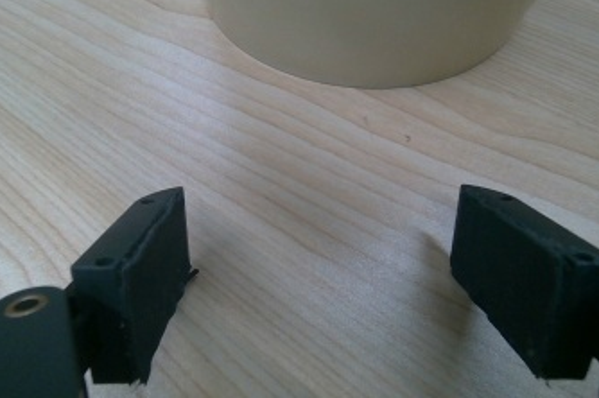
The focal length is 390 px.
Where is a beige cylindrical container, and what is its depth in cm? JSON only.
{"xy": [352, 25], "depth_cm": 11.5}
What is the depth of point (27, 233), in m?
0.11
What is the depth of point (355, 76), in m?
0.13
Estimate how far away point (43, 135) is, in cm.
12.6
